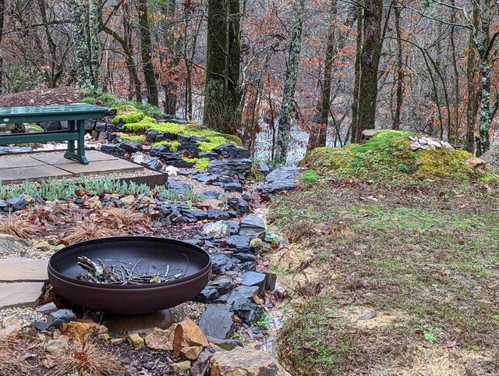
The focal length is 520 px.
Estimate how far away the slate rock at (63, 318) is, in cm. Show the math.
Opposite edges: (47, 323), (72, 311)
True size ~ 14.0 cm
Size in pixels = sqrt((72 - 47)**2 + (323 - 311)**2) = 28 px
Distance from the camera = focal length * true size / size in pixels = 520 * 14.0 / 28 = 260.0 cm
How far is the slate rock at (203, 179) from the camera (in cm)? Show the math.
Opposite edges: (194, 175), (210, 183)
True size ~ 22.5 cm
Size in pixels = sqrt((210 - 194)**2 + (183 - 175)**2) = 18 px
Distance from the camera = focal length * true size / size in pixels = 520 * 22.5 / 18 = 650.0 cm
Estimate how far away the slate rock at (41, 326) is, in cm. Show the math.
Opposite edges: (33, 325), (48, 325)
True size ~ 7.8 cm
Size in pixels = 48 - 33 = 15 px
Distance from the camera = focal length * true size / size in pixels = 520 * 7.8 / 15 = 270.4 cm
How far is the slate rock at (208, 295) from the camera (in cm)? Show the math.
Opposite edges: (198, 302), (215, 288)
True size ~ 14.2 cm
Size in pixels = sqrt((215 - 198)**2 + (302 - 288)**2) = 22 px
Distance from the camera = focal length * true size / size in pixels = 520 * 14.2 / 22 = 335.6 cm
